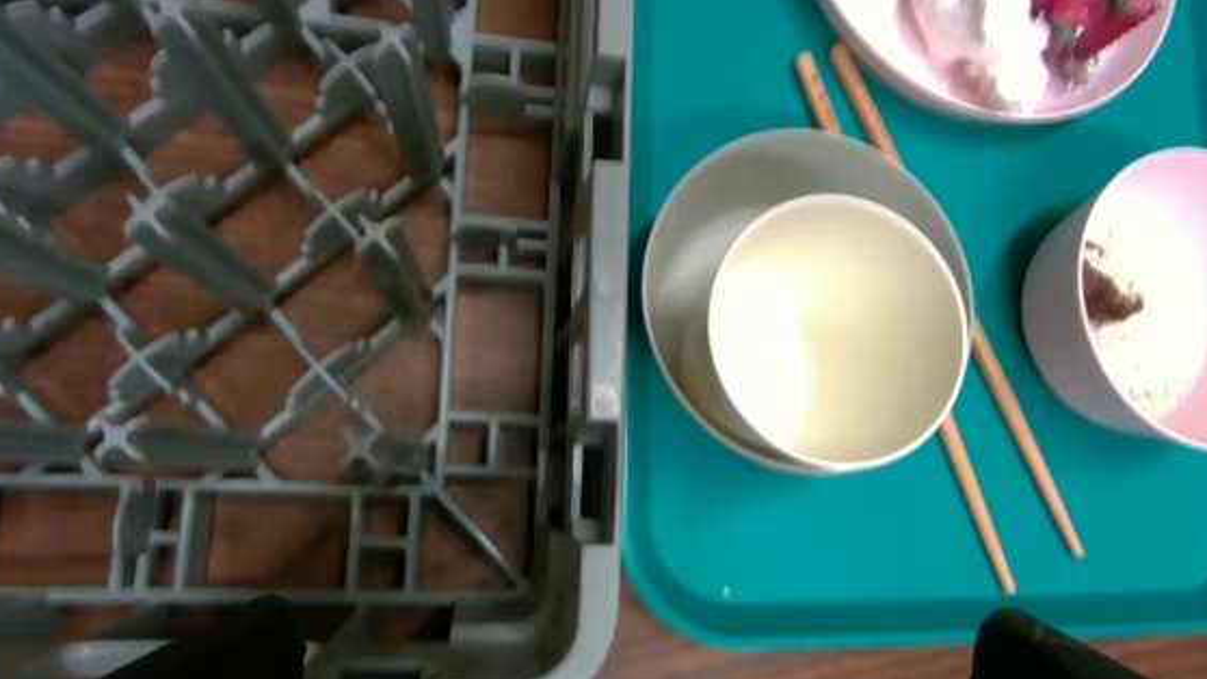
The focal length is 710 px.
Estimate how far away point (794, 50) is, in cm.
30.0
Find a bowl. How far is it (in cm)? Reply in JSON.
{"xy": [1197, 373], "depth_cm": 30.2}
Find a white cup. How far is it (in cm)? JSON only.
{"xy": [827, 338], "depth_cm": 19.7}
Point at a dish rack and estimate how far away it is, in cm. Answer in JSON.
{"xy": [453, 654], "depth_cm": 18.2}
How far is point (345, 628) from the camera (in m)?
0.204
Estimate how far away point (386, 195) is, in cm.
24.8
